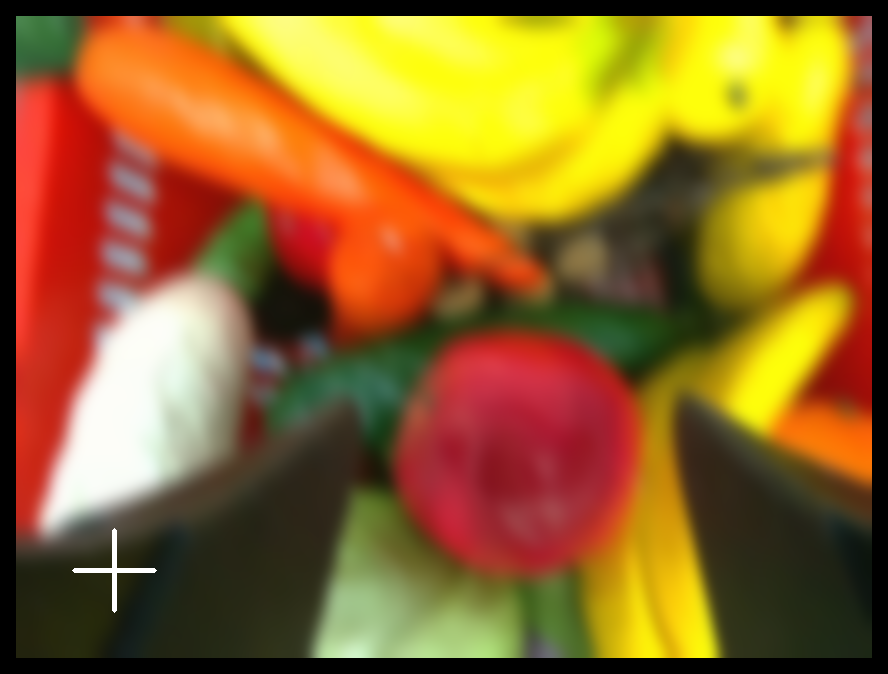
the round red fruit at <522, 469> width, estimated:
71 mm
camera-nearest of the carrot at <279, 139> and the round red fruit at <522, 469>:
the round red fruit
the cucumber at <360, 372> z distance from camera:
217 mm
